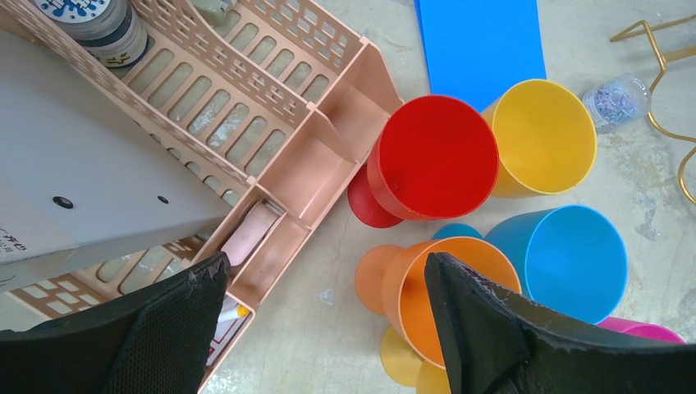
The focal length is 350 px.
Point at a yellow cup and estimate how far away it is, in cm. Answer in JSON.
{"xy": [538, 118], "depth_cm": 28.3}
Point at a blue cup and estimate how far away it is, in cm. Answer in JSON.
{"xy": [561, 245], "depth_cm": 28.4}
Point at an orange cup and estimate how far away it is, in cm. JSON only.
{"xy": [395, 286], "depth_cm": 22.4}
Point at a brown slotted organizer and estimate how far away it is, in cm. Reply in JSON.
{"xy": [262, 96], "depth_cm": 34.8}
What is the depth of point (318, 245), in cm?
37.2
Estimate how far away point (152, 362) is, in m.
0.088
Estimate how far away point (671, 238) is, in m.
0.456
